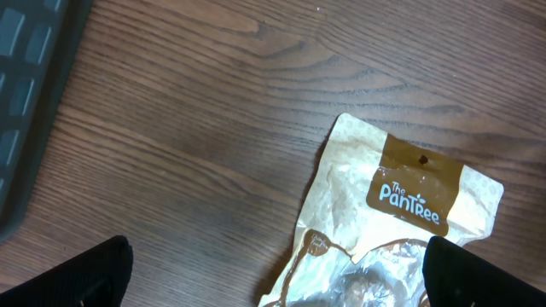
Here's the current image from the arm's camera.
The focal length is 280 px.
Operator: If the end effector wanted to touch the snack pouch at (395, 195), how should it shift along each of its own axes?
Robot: Right by 9.6 cm, down by 5.2 cm and forward by 10.9 cm
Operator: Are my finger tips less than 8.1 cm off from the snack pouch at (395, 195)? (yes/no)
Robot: No
